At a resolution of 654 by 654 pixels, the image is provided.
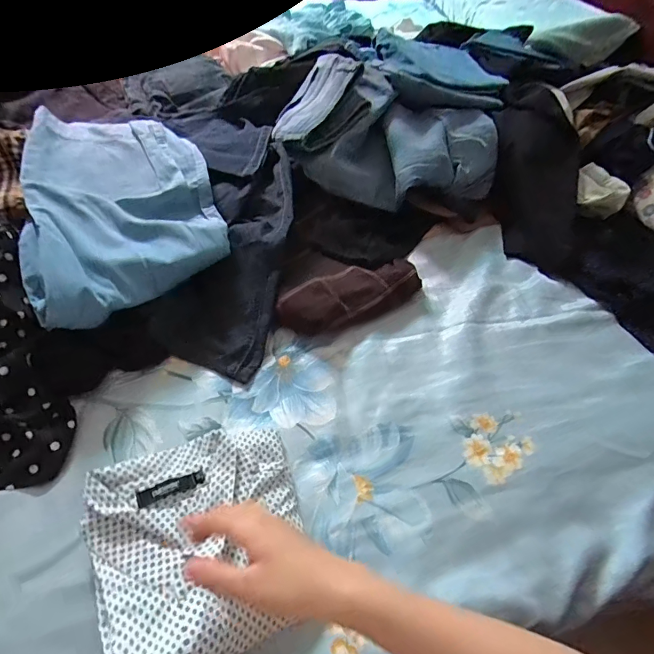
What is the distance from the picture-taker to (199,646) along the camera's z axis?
1.145 ft

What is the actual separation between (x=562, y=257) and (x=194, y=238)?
617 mm

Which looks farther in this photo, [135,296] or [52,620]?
[135,296]

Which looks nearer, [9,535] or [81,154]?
[9,535]

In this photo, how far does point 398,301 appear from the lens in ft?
2.121

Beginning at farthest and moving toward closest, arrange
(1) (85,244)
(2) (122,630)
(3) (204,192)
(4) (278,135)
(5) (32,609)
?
(4) (278,135) → (3) (204,192) → (1) (85,244) → (5) (32,609) → (2) (122,630)

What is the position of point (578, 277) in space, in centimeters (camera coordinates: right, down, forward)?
(43.0, -8.5, 72.6)

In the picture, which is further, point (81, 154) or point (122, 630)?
point (81, 154)

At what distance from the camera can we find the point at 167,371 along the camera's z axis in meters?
0.558

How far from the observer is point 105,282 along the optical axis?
0.513 metres

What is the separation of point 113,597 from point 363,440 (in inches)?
11.52

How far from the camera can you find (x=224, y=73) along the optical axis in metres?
0.989

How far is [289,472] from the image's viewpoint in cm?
48.6

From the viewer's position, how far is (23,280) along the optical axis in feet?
1.646

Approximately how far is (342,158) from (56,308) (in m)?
0.516

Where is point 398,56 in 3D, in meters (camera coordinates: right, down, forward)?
(0.142, -0.539, 0.845)

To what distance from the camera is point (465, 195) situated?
2.611ft

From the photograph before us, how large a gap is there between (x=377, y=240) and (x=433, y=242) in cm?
11.1

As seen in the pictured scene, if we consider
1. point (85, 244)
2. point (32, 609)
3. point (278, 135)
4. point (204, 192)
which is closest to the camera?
point (32, 609)

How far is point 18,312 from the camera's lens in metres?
0.487

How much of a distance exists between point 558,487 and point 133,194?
2.281 ft

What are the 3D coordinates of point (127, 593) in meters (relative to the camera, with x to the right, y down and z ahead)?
(-0.176, 0.235, 0.374)

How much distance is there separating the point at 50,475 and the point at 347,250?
0.487m
